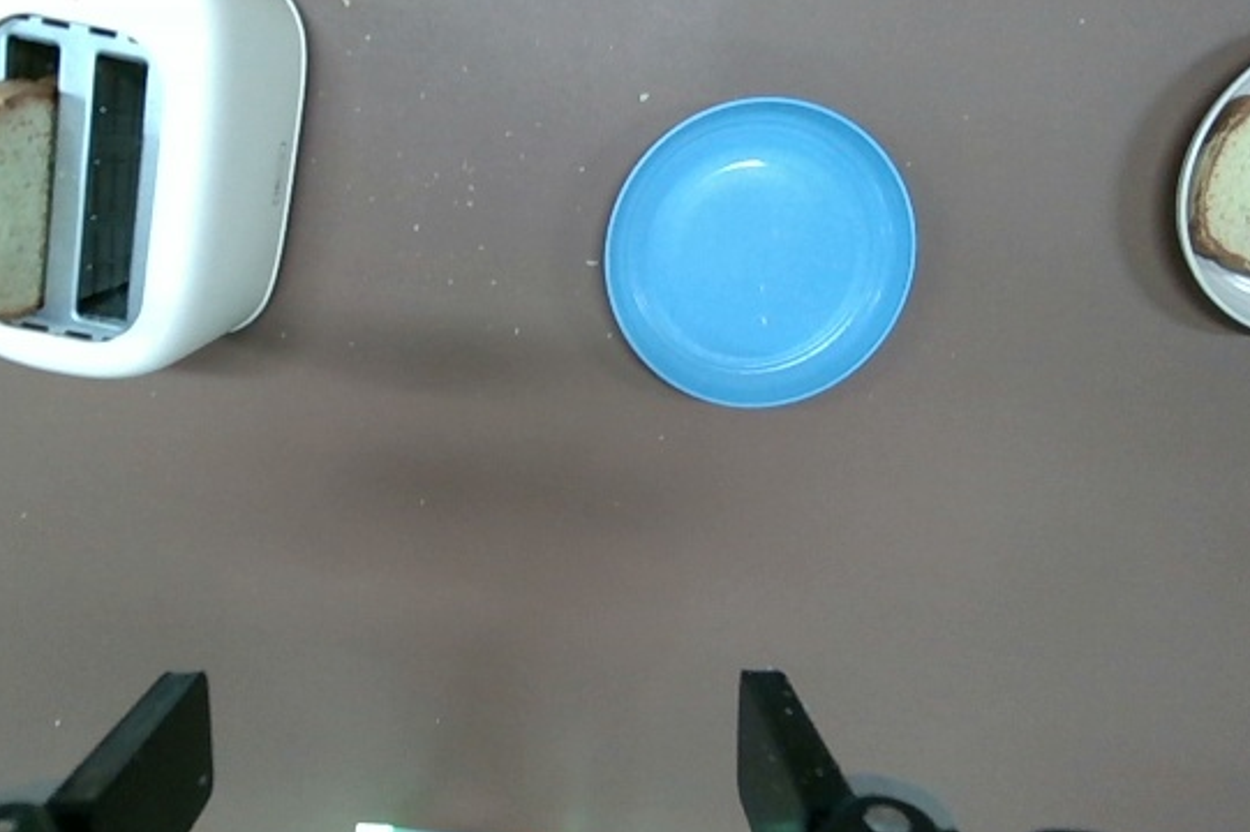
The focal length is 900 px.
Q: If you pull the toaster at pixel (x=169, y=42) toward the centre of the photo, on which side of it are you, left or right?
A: right
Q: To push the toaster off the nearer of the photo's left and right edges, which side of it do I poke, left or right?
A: right
